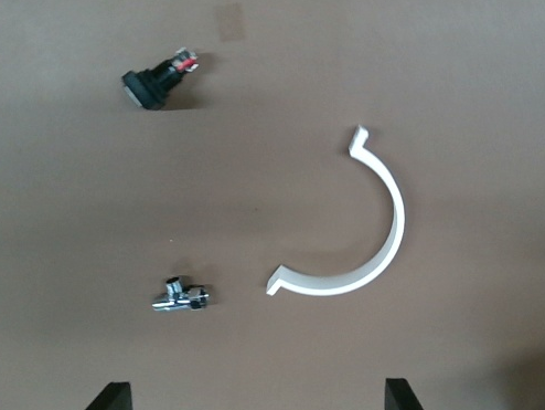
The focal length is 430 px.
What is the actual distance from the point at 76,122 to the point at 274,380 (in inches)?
14.23

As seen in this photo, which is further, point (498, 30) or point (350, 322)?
point (350, 322)

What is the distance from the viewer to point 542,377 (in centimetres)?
46.8

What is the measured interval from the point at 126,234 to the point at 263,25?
0.254 meters

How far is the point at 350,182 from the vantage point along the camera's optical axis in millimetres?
417

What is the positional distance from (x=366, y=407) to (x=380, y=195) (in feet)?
0.899

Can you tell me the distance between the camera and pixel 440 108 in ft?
1.265

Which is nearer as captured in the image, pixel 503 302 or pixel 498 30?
pixel 498 30

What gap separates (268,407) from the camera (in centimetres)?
52.4

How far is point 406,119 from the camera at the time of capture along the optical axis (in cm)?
39.2

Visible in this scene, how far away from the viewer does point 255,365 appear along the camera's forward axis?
1.654 feet

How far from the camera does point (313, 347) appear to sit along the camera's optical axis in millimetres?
487

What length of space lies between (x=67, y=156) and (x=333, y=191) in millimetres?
270

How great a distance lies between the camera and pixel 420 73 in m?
0.378

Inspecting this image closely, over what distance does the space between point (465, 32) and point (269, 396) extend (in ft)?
1.464

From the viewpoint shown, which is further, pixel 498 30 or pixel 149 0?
pixel 149 0

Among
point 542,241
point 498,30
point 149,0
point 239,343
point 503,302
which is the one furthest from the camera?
point 239,343

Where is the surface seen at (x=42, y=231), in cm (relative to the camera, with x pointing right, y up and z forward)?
(-25.1, -2.9, 47.3)

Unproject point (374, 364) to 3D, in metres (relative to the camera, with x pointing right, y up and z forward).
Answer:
(0.119, -0.186, 0.486)

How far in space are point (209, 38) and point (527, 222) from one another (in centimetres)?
35.0

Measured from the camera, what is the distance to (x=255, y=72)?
394 mm

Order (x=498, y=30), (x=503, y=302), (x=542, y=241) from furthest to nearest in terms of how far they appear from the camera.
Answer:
1. (x=503, y=302)
2. (x=542, y=241)
3. (x=498, y=30)

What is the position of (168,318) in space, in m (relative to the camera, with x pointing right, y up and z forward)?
(-0.121, -0.132, 0.494)
